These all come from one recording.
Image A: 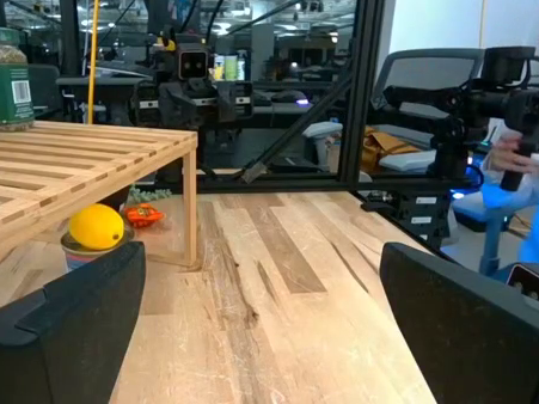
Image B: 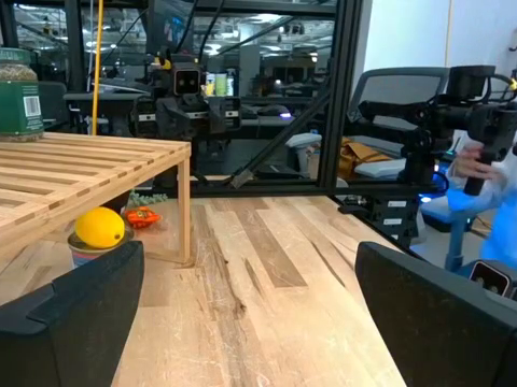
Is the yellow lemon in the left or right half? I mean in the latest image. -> left
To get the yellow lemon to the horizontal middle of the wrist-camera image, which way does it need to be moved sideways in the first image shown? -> right
